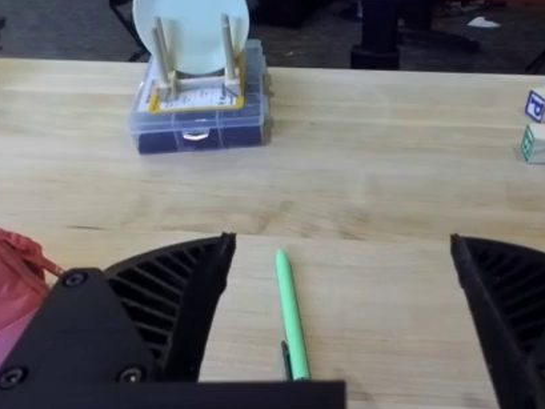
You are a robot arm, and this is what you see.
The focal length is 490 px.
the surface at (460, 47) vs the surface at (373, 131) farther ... surface at (460, 47)
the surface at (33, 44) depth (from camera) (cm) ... 315.2
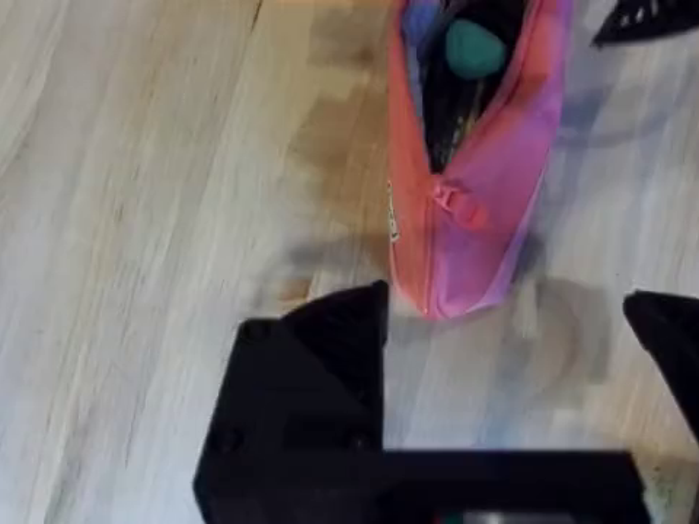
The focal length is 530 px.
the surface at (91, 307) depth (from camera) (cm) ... 39.2
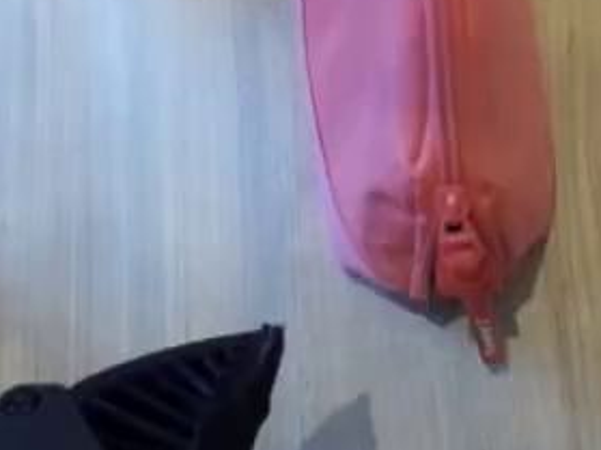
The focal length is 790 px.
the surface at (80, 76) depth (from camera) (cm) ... 36.2
